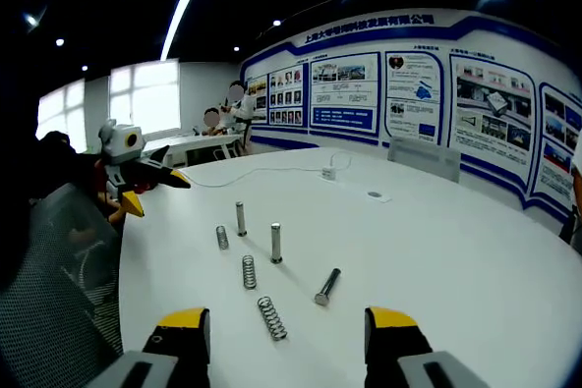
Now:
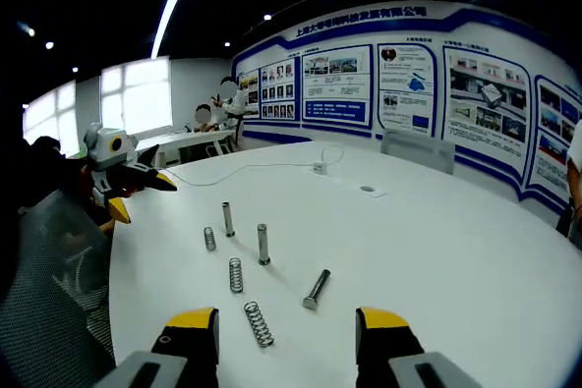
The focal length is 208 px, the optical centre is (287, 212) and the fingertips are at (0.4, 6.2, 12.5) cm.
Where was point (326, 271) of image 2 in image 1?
[337, 270]
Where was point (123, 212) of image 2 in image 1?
[137, 205]
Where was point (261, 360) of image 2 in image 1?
[274, 353]
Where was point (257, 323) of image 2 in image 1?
[270, 317]
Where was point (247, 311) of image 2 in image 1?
[260, 306]
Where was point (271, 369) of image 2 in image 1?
[284, 363]
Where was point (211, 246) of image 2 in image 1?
[224, 244]
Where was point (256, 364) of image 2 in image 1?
[268, 358]
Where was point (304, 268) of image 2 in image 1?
[315, 267]
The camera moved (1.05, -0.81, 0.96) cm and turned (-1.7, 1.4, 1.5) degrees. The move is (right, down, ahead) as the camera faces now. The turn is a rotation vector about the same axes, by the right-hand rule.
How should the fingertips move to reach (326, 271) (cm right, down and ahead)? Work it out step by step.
In image 1: (337, 270)
Lens distortion: small
Without the rotation = (337, 270) rotated by (1.7, -1.4, -1.5) degrees = (333, 262)
Shift in y = 262 - 271 = -9 px, too small to triangulate
Depth ≈ 24.8 cm
Right of the camera ≈ 4.8 cm
Down from the camera ≈ 7.3 cm
Offset = (right, down, depth) - fingertips = (4.8, 7.3, 24.8) - (0.4, 6.2, 12.5) = (4.4, 1.1, 12.3) cm
Between the fingers? no
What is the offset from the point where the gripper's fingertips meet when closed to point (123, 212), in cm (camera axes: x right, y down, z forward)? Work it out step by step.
In image 1: (137, 205)
Lens distortion: too large to triangulate
Depth ≈ 21.8 cm
Right of the camera ≈ -22.5 cm
Down from the camera ≈ 0.0 cm
Offset = (right, down, depth) - fingertips = (-22.5, 0.0, 21.8) - (0.4, 6.2, 12.5) = (-22.9, -6.2, 9.3) cm
Between the fingers? no
